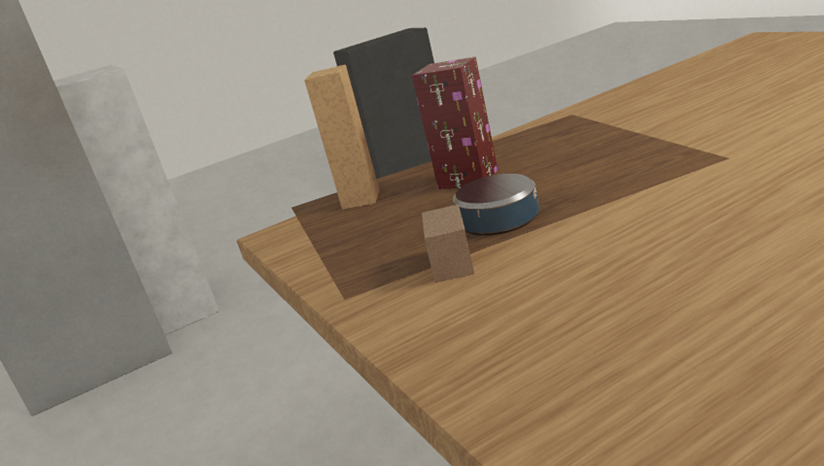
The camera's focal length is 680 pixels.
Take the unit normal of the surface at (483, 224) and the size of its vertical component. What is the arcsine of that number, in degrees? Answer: 0
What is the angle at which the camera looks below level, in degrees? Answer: 22
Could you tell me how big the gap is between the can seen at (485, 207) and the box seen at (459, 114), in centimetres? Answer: 6
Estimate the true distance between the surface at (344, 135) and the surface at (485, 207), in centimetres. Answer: 23
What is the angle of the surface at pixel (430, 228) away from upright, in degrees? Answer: 90
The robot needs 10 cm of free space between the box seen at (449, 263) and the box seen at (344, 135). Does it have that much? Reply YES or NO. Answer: YES.
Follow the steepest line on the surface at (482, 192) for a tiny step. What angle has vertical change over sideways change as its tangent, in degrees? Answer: 0
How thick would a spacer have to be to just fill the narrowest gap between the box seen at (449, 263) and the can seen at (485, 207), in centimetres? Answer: 2
